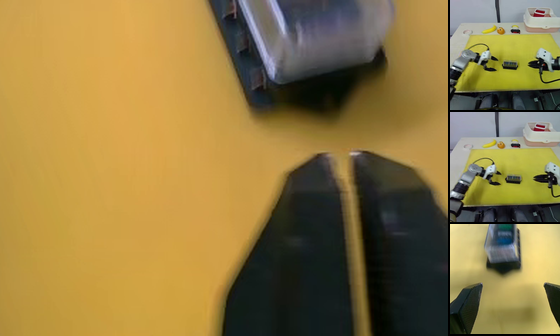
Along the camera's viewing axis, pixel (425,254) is 67 mm out.
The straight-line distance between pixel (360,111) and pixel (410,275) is 133 mm.
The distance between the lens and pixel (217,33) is 206 mm.
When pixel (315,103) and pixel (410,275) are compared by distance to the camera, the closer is pixel (410,275).
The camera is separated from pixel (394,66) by 196 mm.
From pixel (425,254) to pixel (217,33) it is 154 mm.
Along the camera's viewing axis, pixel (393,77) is 195 mm out.
